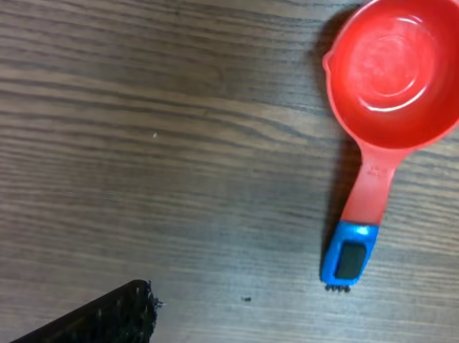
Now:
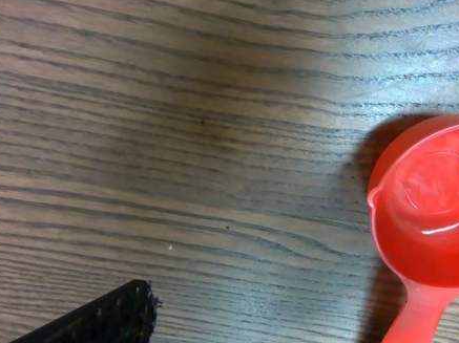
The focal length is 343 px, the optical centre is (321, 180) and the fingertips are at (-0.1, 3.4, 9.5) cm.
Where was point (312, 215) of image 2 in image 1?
[280, 101]
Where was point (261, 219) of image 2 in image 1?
[235, 106]
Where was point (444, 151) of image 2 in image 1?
[393, 34]
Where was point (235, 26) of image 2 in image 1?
out of view
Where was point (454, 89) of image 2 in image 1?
out of view
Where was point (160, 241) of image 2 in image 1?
[145, 130]
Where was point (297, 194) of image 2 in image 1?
[266, 81]
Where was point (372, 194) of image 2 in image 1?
[326, 59]
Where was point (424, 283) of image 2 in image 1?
[379, 146]
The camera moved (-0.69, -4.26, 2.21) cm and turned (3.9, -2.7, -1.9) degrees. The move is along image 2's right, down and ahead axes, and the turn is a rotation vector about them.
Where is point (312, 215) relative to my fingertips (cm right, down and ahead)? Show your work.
In image 1: (280, 101)
Lens distortion: small
Corrected for the turn = (280, 101) rotated by (-3.9, 2.7, 1.9) degrees = (299, 125)
Parallax in y = 125 − 215 = -90 px
Pixels from centre = 125 − 180 = -55 px
Depth = (focal length × move down − pixels from centre × move ahead) ÷ parallax = (343 × (-4.26) − (-55) × 2.21) ÷ (-90) = (-1461.18 − (-121.55)) ÷ (-90) = -1339.63 ÷ (-90) = 14.9 cm
Right of the camera = (x − centre x) × depth ÷ focal length = (312 − 321) × 14.9 ÷ 343 = -0.4 cm
Down from the camera = (y − centre y) × depth ÷ focal length = (215 − 180) × 14.9 ÷ 343 = 1.5 cm
Offset = (right, down, depth) − fingertips = (-0.4, 1.5, 14.9) − (-0.1, 3.4, 9.5) = (-0.3, -1.9, 5.4) cm
Between the fingers? no
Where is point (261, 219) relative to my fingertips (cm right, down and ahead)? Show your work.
In image 1: (235, 106)
Lens distortion: small
Corrected for the turn = (235, 106) rotated by (-3.9, 2.7, 1.9) degrees = (255, 128)
Parallax in y = 128 − 219 = -91 px
Pixels from centre = 128 − 180 = -52 px
Depth = (focal length × move down − pixels from centre × move ahead) ÷ parallax = (343 × (-4.26) − (-52) × 2.21) ÷ (-91) = (-1461.18 − (-114.92)) ÷ (-91) = -1346.26 ÷ (-91) = 14.8 cm
Right of the camera = (x − centre x) × depth ÷ focal length = (261 − 321) × 14.8 ÷ 343 = -2.6 cm
Down from the camera = (y − centre y) × depth ÷ focal length = (219 − 180) × 14.8 ÷ 343 = 1.7 cm
Offset = (right, down, depth) − fingertips = (-2.6, 1.7, 14.8) − (-0.1, 3.4, 9.5) = (-2.5, -1.7, 5.3) cm
Between the fingers? no
